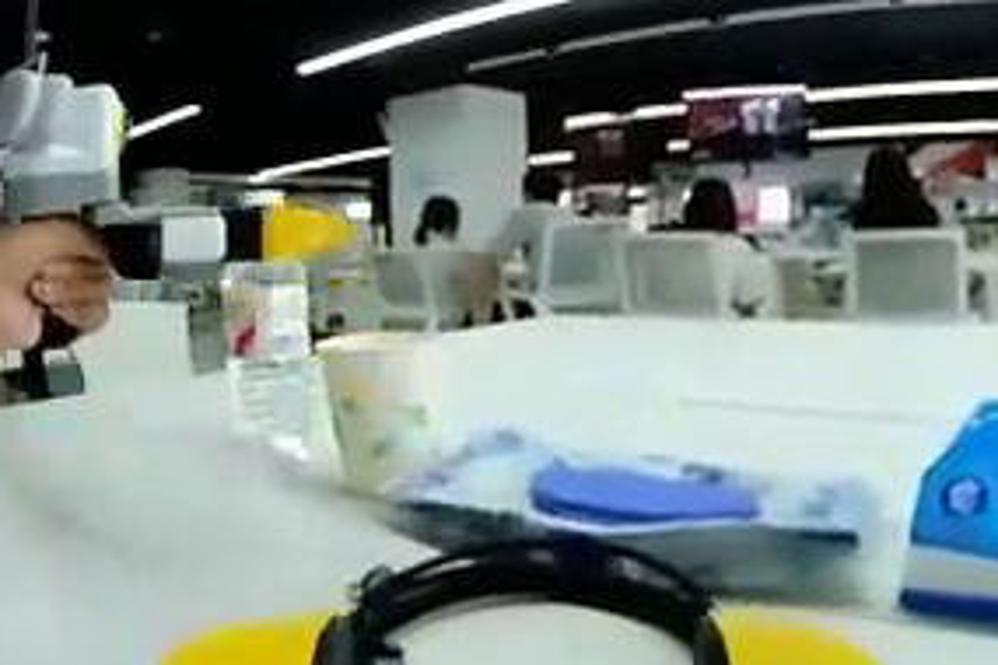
To grasp the paper cup @ (376,369), the gripper must open about 51 millimeters.
Of the paper cup @ (376,369) and the bottle @ (274,369), nearest the camera position is the paper cup.
The longest visible dimension of the paper cup @ (376,369) is 84 millimeters.
